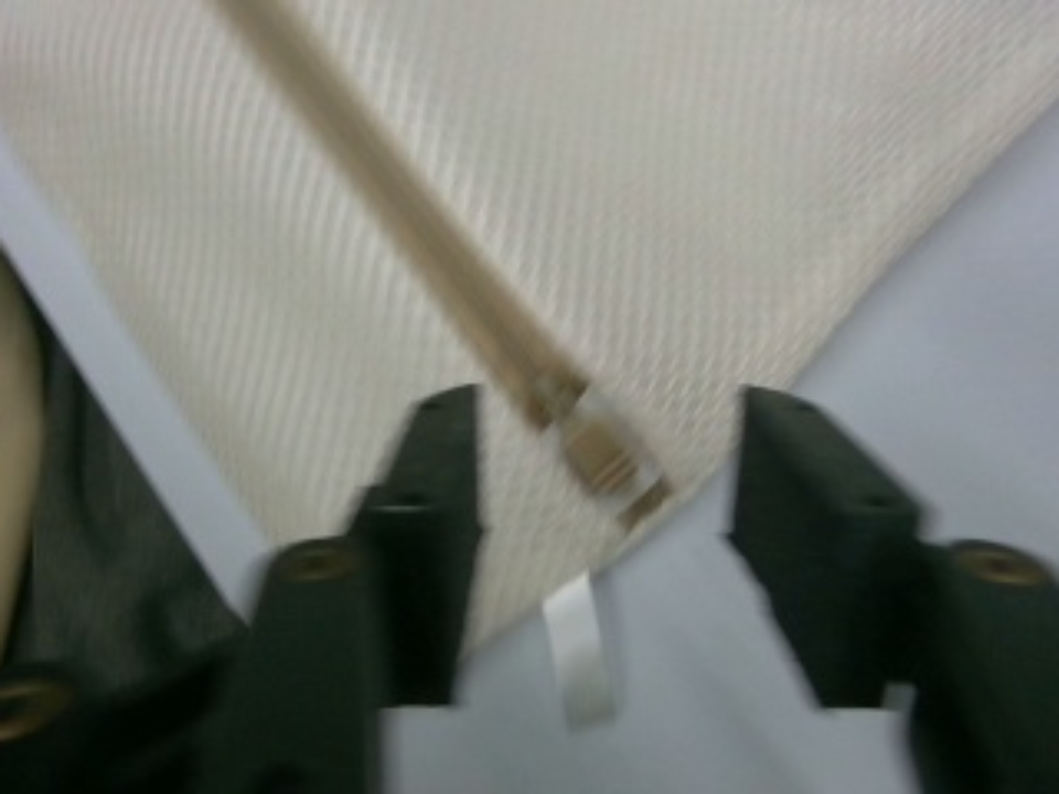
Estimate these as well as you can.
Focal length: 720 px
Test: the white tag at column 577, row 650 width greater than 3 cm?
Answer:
Nope.
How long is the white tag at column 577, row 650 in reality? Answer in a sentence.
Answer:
The estimate for the length of the white tag at column 577, row 650 is 2.8 cm.
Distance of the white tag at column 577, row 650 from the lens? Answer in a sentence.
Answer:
The distance from the camera to the white tag at column 577, row 650 comes out to 15.1 cm.
